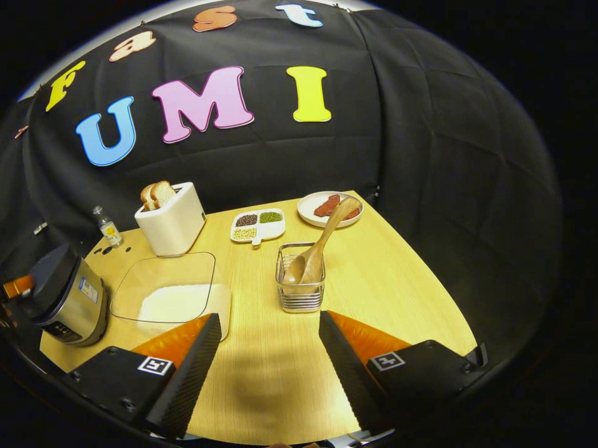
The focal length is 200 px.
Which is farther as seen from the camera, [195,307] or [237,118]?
[237,118]

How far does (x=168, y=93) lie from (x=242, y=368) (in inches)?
35.61

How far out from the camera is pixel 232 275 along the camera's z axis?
421 mm

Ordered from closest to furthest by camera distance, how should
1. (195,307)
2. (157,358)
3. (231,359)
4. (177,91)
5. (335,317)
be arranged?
(157,358)
(335,317)
(231,359)
(195,307)
(177,91)

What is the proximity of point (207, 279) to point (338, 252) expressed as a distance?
0.31 meters

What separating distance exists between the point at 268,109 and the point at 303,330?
77.2 centimetres

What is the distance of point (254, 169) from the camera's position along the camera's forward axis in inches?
29.28

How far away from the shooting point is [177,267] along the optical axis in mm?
368

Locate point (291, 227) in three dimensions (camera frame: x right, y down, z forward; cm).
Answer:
(-2.0, 1.1, 57.8)

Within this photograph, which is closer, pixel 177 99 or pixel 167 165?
pixel 177 99

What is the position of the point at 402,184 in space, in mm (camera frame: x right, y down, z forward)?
(504, -212, 849)

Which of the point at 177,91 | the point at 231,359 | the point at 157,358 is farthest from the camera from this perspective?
the point at 177,91

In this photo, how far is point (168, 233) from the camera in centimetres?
43.7

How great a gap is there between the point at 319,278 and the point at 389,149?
841mm

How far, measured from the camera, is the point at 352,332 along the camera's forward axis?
4.07 inches

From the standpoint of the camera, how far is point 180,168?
63.4cm

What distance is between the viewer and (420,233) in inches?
32.75

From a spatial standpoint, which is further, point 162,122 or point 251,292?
point 162,122

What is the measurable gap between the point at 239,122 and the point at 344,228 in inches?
21.59

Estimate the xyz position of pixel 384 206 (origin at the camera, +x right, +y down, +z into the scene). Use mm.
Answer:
(459, -108, 1000)

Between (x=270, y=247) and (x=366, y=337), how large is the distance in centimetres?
42.4

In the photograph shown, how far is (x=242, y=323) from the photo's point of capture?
31.0cm

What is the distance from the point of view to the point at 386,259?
433 millimetres
